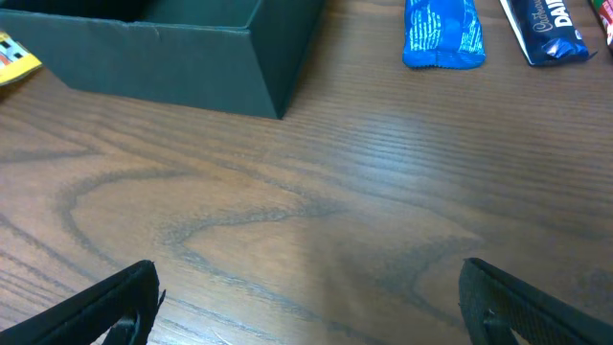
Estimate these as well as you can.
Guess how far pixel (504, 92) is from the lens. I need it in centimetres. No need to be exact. about 22 cm
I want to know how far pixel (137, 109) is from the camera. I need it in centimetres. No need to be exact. about 26 cm
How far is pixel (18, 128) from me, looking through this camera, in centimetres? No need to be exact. about 27 cm
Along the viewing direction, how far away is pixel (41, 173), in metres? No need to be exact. about 0.24 m
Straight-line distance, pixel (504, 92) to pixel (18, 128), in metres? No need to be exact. about 0.39 m
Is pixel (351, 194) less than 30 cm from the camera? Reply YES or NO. YES
